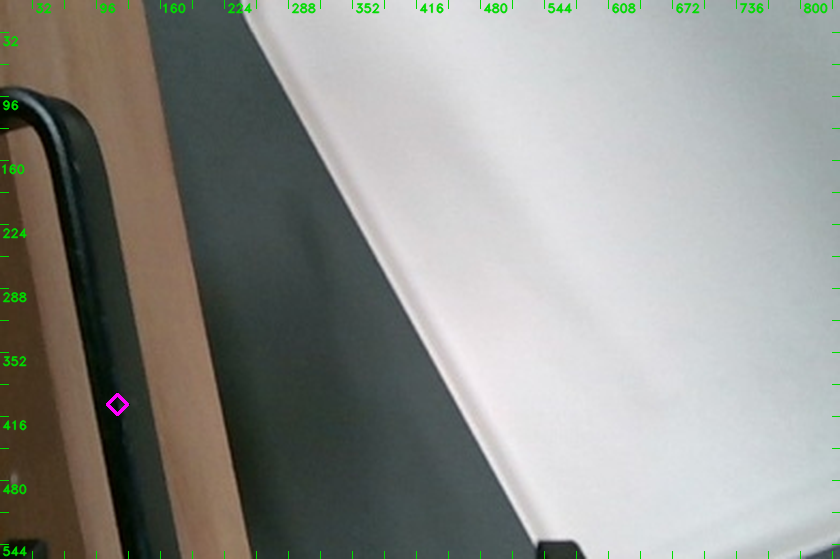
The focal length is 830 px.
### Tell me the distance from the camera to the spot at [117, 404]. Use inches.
6.7

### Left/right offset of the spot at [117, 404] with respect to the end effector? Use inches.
left 1.4

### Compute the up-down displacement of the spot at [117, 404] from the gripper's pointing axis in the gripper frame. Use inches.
up 0.9

